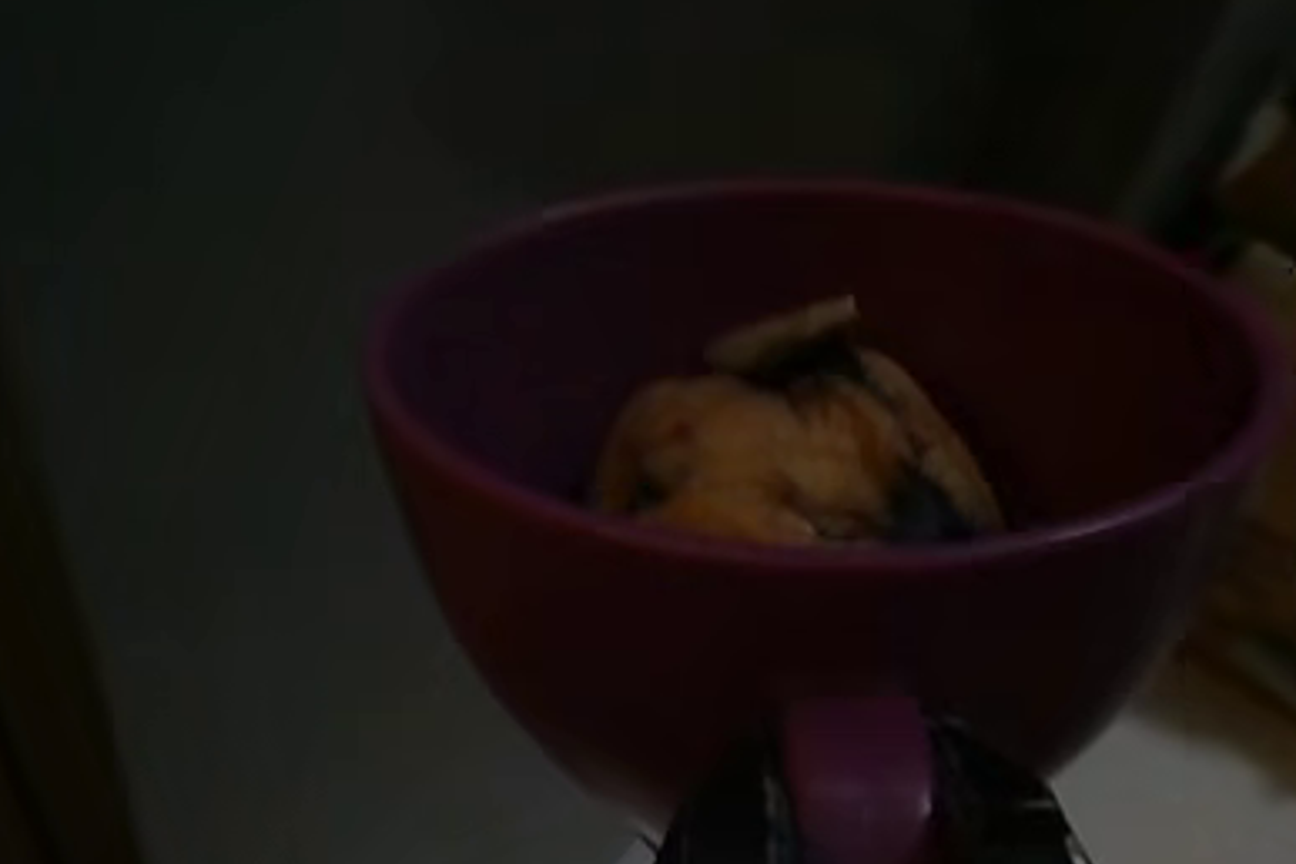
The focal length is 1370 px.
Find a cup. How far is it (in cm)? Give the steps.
Location: (822, 473)
Endpoints: (463, 255), (1137, 686)
Size in the image = sqrt((1137 - 463)**2 + (686 - 255)**2) = 800 px
Physical size ~ 7.9 cm
Depth = focal length * physical size / size in the image = 1370 * 7.9 / 800 = 13.5 cm
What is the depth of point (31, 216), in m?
0.238
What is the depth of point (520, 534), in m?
0.105
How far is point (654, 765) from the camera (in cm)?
12.2
